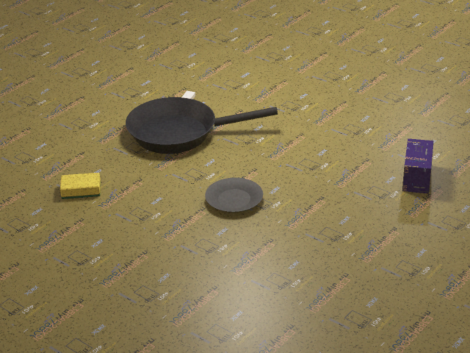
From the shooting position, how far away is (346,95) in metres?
2.958

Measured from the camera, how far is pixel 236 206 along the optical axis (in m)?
2.536

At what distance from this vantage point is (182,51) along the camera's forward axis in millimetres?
3204

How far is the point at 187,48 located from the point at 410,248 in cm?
113.3

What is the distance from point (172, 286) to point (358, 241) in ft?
1.466

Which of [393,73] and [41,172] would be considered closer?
[41,172]

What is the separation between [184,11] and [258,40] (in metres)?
0.319

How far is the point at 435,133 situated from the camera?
2786 millimetres

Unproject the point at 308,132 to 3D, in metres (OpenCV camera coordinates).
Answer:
(0.196, -0.119, 2.809)

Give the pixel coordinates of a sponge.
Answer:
(80, 185)

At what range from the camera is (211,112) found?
2821mm

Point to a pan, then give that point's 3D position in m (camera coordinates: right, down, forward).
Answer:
(179,123), at (-0.151, -0.143, 2.852)

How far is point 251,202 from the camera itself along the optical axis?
2538mm

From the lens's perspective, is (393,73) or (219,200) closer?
(219,200)

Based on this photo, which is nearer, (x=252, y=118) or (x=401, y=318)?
(x=401, y=318)

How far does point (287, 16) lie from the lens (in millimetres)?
3379

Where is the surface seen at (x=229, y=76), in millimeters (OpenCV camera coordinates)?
(-16, -294, 3069)

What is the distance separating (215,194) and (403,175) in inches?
18.16

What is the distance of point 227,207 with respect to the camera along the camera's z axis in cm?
252.8
